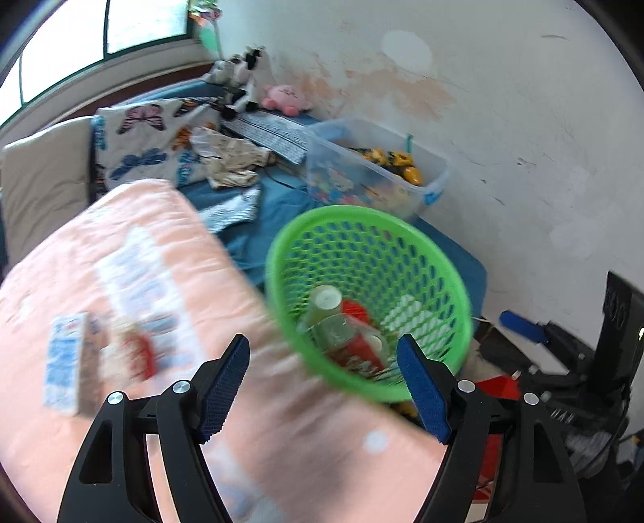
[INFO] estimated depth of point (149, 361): 15.9 cm
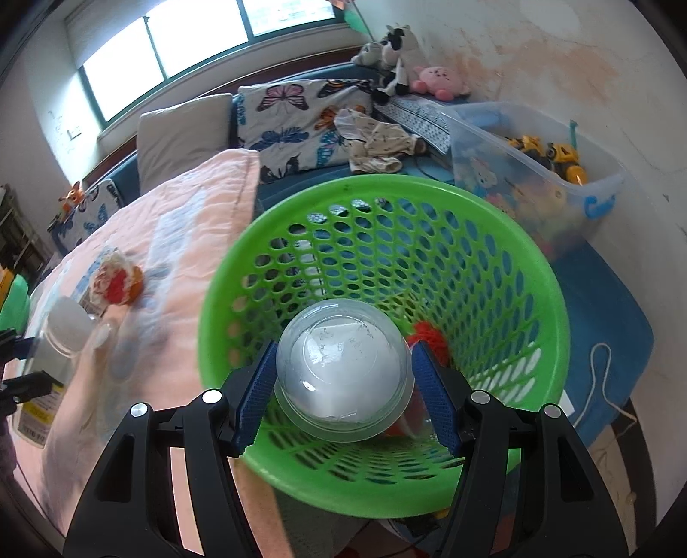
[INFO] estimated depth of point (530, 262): 17.3 cm
